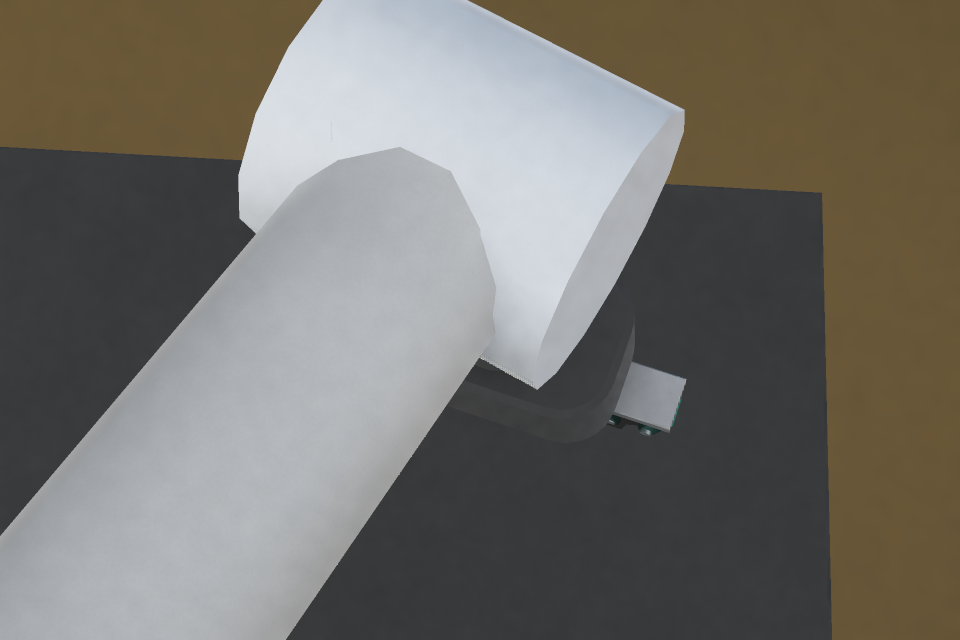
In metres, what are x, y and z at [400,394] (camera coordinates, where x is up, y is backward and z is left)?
(-0.017, -0.371, 0.019)

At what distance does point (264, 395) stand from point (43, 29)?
1423mm

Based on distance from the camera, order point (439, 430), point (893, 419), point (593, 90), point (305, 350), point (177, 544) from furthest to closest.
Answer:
point (893, 419) > point (439, 430) > point (593, 90) > point (305, 350) > point (177, 544)

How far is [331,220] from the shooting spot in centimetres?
38.3

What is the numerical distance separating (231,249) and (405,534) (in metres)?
0.17

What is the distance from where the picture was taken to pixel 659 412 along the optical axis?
59.9cm

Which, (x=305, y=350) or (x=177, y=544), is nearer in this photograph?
(x=177, y=544)

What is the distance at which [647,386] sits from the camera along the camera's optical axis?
0.60 meters

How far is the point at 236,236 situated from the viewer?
2.557 feet

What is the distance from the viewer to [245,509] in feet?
1.11

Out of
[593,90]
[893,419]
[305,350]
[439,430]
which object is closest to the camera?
[305,350]

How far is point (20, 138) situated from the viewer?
1624 millimetres

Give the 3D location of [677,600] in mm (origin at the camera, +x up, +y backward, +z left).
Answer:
(-126, -712, -89)

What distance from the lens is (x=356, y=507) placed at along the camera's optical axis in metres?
0.36

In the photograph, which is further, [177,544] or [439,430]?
[439,430]

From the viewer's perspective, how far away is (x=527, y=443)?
0.74 metres

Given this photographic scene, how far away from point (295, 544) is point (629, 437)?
0.41 meters

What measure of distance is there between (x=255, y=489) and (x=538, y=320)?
0.299 feet

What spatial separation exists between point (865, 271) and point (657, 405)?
1.02 m

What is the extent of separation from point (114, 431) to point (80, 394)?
0.41m

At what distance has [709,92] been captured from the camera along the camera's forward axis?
5.403 ft

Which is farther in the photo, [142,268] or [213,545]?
[142,268]

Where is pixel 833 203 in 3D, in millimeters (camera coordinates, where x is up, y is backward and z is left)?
(118, -1599, -357)
